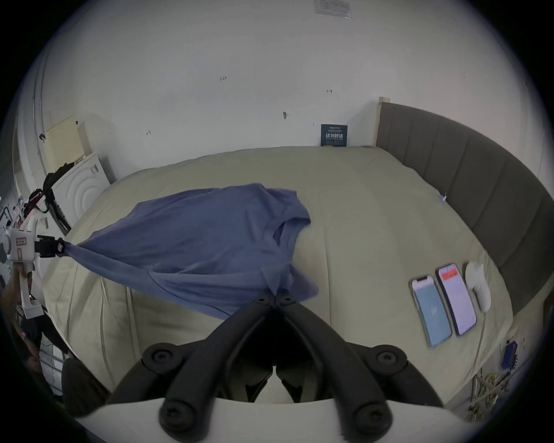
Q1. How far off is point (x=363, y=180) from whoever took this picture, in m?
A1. 0.506m

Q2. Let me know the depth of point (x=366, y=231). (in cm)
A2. 34.3cm

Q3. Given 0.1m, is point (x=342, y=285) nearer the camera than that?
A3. No

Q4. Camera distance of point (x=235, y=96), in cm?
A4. 76.1cm

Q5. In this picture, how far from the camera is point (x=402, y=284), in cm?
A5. 23.7cm

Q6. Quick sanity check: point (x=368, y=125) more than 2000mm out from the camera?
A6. No

